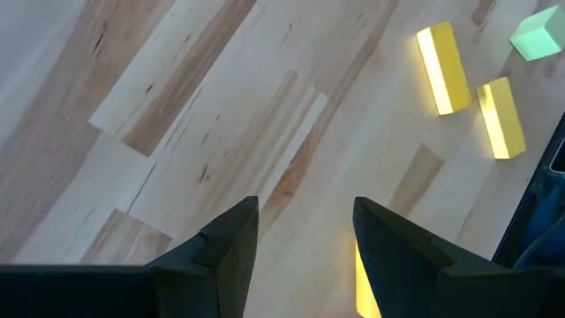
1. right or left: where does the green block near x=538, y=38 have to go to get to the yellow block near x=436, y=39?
left
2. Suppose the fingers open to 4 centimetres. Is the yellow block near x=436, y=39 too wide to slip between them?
nope
